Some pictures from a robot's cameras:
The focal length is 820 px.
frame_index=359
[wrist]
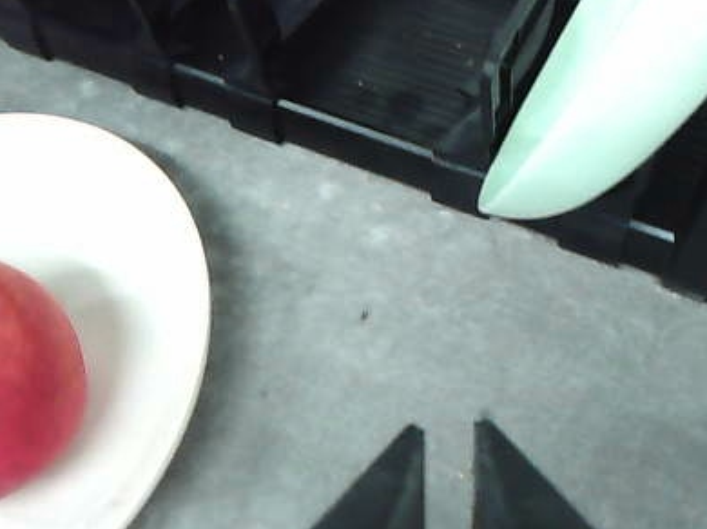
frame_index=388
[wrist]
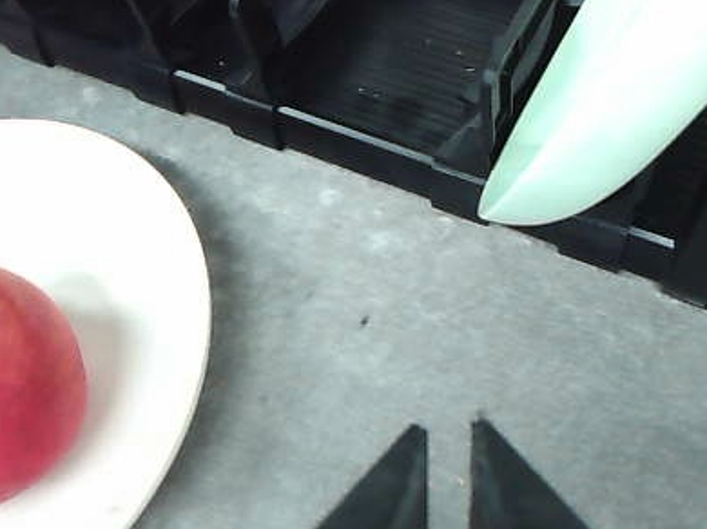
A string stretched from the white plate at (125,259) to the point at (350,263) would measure 88 mm.
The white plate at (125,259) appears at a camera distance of 328 mm.
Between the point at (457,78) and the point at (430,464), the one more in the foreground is the point at (430,464).
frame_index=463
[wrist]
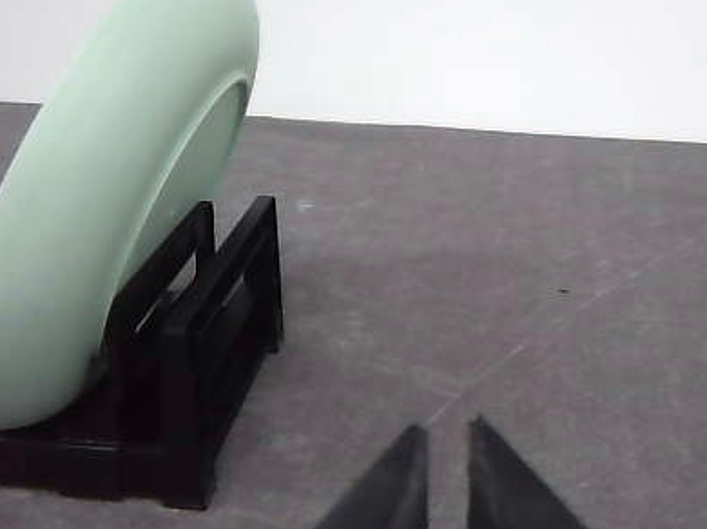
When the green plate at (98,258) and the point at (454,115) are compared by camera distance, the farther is the point at (454,115).
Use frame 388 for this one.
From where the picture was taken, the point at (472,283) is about 292 mm away.
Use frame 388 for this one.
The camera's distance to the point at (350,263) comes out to 306 mm.
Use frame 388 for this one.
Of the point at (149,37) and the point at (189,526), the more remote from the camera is the point at (149,37).
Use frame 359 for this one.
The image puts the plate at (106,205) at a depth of 329 mm.
